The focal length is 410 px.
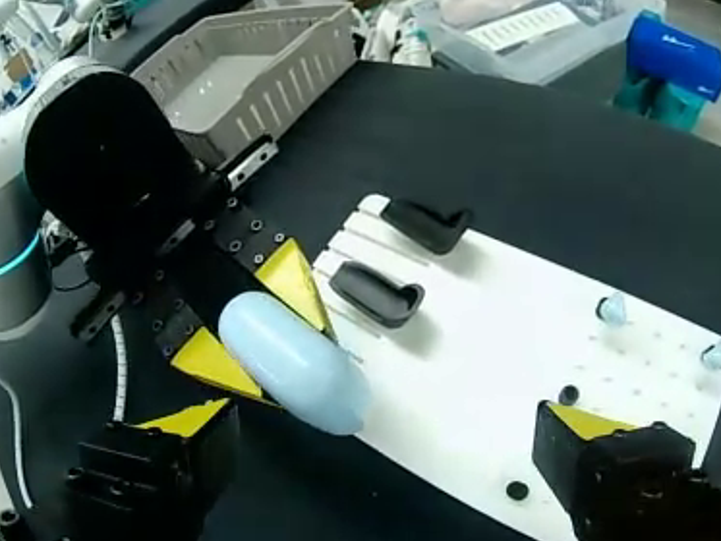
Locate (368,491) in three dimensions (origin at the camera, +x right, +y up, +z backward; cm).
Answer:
(0.3, -13.3, -21.9)

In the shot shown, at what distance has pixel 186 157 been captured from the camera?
0.593 feet

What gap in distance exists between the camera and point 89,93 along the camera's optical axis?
0.419 ft

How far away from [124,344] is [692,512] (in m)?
0.410

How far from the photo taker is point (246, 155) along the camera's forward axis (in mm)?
186

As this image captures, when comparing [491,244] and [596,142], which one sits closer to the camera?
[491,244]

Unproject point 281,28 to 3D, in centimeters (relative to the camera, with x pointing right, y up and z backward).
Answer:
(-11.7, 33.9, -49.3)

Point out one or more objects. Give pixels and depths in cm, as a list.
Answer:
- case (292,362): 10.4 cm

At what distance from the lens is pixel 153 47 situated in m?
0.945

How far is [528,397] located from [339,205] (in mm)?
215

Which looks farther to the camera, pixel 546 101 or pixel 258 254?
pixel 546 101

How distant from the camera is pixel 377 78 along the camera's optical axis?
1.418 feet

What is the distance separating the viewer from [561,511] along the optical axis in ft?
0.568

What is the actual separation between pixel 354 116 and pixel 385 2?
2.548 feet

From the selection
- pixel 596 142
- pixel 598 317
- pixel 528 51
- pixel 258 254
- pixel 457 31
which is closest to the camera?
pixel 258 254

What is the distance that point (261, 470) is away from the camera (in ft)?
0.802

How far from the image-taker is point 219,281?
0.505ft

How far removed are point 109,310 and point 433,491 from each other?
0.198 m
